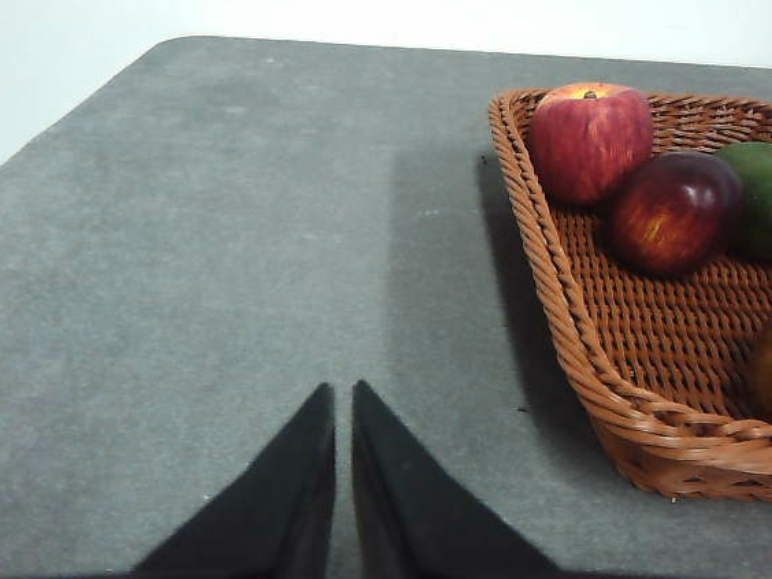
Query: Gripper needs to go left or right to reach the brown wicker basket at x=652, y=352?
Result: My answer: right.
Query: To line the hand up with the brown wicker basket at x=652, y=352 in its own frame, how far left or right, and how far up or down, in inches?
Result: Move the gripper 5.4 inches right and 2.8 inches down.
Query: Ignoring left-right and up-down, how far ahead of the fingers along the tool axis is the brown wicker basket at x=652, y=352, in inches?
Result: 5.7 inches forward.
